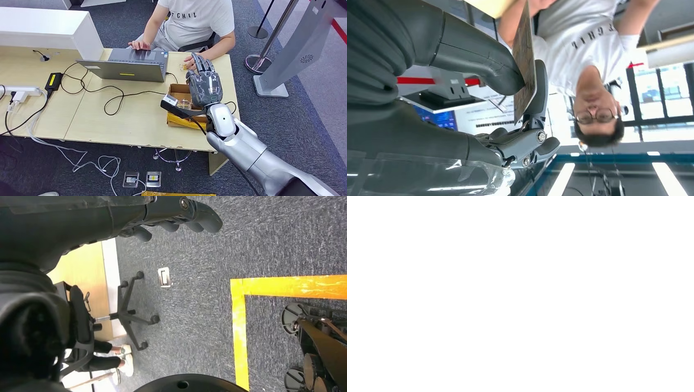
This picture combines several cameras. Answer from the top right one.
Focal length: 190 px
Find the distance between pixel (617, 131) and the camera. No need to be exact. Tell me briefly.

That's 695 mm.

Give me the range from the camera to pixel (580, 82). No need to be exact. Tell me briefly.

Roughly 804 mm from the viewpoint.

How much distance separates the camera from pixel (543, 55)? No need to be exact. Tell me briefly.

Close to 790 mm.

Along the viewing direction, how far away is pixel (498, 9)? No need to be exact. Tell me briefly.

623 mm from the camera.

